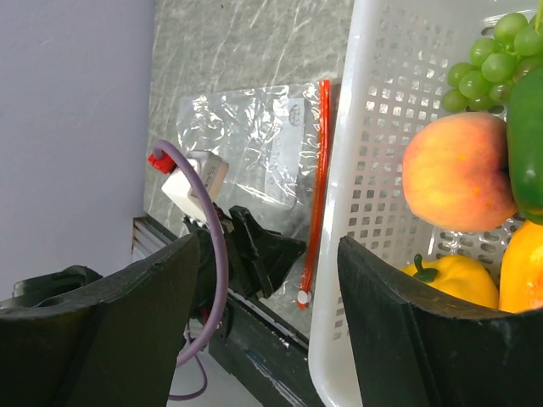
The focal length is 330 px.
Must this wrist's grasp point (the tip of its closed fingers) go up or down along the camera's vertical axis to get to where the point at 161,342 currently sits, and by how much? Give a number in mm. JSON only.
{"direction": "down", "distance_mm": 26}

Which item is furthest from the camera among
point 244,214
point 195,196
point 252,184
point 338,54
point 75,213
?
point 75,213

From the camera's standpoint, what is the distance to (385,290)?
8.5 cm

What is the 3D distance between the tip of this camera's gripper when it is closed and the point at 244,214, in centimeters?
16.4

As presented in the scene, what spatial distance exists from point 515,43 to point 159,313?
9.75 inches

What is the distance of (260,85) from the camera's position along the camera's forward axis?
0.439 meters

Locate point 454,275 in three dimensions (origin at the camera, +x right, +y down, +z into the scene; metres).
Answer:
(0.123, 0.051, 0.231)

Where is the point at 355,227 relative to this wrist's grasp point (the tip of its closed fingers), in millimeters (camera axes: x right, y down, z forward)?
(63, 1, 98)

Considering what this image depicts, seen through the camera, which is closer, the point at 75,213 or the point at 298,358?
the point at 298,358

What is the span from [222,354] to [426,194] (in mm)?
453

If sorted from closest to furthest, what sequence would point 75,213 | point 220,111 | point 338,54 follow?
point 338,54 < point 220,111 < point 75,213

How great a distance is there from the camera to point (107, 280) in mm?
94

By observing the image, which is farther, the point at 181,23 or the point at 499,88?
the point at 181,23

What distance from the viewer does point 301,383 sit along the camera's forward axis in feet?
1.376

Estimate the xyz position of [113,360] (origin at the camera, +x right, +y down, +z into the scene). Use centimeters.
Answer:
(-3.7, 3.6, 7.5)

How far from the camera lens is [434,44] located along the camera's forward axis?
0.807 ft

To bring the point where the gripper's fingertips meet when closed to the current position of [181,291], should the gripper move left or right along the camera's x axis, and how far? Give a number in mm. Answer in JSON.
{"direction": "left", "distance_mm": 31}

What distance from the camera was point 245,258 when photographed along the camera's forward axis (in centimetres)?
32.1

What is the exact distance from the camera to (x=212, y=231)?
0.906 feet

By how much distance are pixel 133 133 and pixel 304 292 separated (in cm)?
53.2

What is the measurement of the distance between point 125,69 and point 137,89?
0.042m

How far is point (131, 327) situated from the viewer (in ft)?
0.276

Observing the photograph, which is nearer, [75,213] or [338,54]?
[338,54]

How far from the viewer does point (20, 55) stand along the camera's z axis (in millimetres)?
559

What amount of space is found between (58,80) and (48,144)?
0.394 ft

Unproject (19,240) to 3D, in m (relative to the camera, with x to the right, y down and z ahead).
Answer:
(-0.496, 0.074, 0.631)

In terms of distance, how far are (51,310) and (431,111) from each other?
0.887 ft
